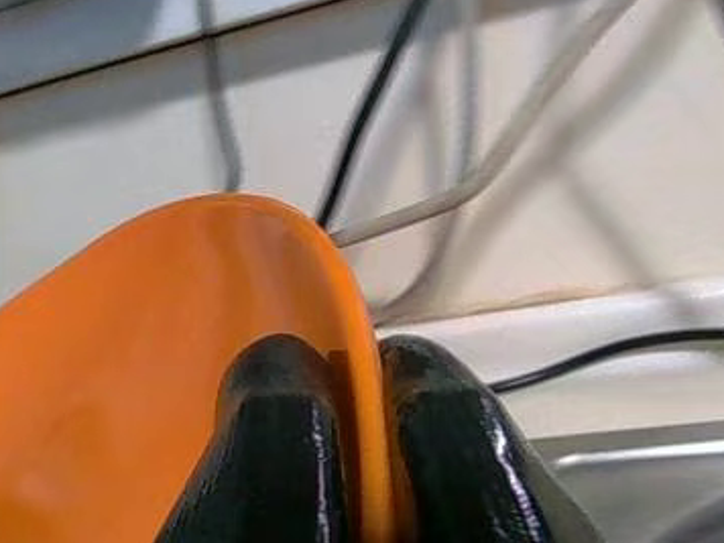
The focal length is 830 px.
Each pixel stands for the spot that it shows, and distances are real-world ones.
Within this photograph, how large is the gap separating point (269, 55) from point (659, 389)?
24.4 cm

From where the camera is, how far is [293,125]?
1.336ft

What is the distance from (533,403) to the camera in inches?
15.76

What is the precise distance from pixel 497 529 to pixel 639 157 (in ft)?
1.183

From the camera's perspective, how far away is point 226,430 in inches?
2.77

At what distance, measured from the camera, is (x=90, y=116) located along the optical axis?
16.91 inches

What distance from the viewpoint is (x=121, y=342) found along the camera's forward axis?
155 mm

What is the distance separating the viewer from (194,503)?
65 mm

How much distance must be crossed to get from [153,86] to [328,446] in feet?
1.254

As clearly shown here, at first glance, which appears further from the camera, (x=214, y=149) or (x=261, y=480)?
(x=214, y=149)

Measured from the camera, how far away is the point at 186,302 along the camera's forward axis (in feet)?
0.466

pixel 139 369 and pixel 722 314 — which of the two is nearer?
pixel 139 369

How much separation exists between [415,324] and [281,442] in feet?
1.227

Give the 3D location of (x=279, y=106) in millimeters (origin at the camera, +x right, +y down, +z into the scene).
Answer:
(-41, -82, 406)

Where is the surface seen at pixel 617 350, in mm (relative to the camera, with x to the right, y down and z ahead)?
(125, 39, 411)

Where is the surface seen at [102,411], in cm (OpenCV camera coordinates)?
(-5.1, 2.8, 15.5)

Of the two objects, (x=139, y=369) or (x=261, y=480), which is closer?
(x=261, y=480)

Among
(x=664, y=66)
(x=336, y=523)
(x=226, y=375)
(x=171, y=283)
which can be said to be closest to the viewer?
(x=336, y=523)

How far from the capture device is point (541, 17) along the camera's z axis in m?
0.375

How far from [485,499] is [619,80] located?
35.0 cm

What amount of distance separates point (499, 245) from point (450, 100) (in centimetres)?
7.9

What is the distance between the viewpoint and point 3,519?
0.166 m

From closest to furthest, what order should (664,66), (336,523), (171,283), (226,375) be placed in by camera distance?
1. (336,523)
2. (226,375)
3. (171,283)
4. (664,66)
